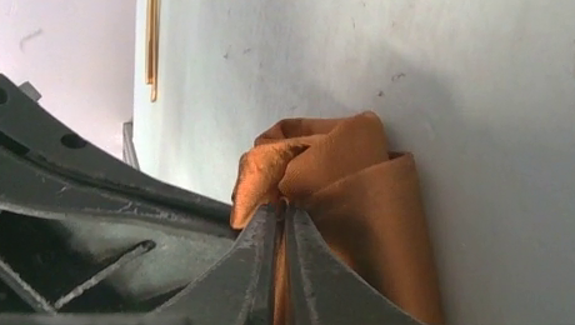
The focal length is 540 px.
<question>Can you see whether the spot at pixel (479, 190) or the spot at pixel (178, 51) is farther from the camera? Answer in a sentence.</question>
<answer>The spot at pixel (178, 51) is the more distant one.</answer>
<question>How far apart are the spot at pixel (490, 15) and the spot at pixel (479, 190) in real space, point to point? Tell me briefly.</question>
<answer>Around 37mm.</answer>
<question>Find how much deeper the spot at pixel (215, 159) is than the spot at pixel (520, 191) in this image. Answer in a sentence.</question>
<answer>It's 209mm farther away.</answer>
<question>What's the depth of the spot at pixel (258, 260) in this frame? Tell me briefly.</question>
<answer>103mm from the camera.</answer>
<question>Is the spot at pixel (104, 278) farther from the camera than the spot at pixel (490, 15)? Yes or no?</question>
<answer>yes</answer>
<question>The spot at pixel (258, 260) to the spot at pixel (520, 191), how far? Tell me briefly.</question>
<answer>~53mm</answer>
